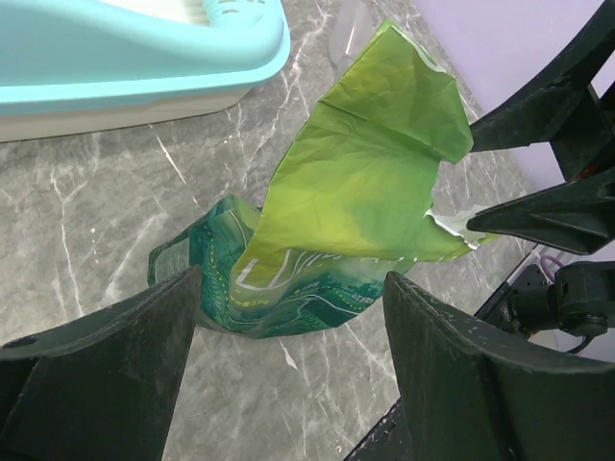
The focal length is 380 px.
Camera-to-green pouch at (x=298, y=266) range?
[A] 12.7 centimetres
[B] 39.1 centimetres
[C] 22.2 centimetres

[C]

